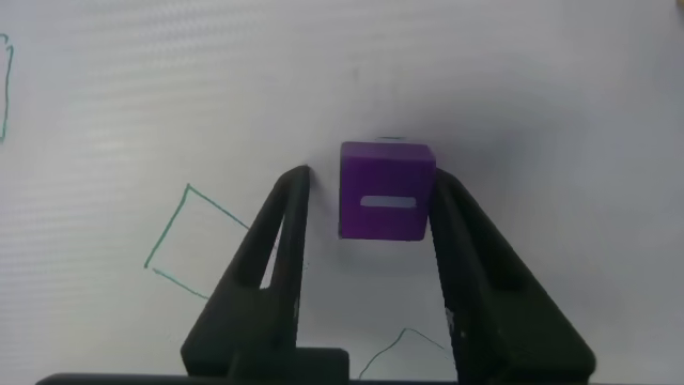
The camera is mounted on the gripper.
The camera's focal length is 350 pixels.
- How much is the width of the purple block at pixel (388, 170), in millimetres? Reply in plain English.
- From the image, the width of the purple block at pixel (388, 170) is estimated at 33 millimetres.
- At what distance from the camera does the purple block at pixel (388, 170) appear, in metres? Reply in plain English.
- The estimated depth of the purple block at pixel (388, 170) from the camera is 0.123 metres.
